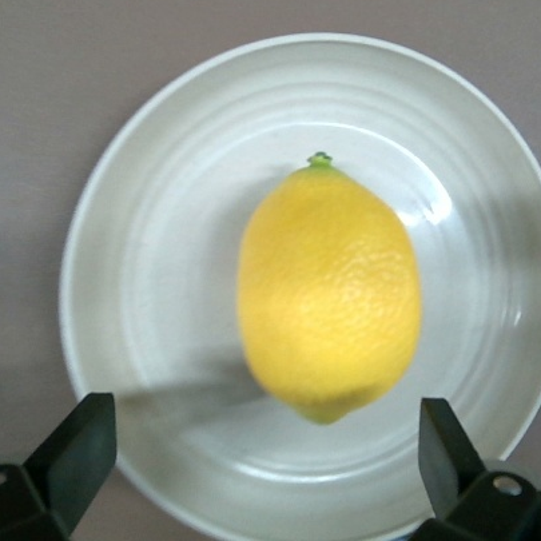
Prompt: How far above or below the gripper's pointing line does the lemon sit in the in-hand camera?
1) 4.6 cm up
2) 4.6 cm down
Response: 1

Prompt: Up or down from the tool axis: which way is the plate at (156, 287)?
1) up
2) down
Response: 1

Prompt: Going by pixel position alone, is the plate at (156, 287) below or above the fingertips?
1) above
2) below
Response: 1

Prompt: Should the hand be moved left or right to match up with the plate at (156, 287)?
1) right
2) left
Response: 2

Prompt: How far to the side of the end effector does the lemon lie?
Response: 1.8 cm right

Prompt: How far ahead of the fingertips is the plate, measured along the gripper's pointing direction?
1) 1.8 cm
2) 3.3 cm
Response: 2

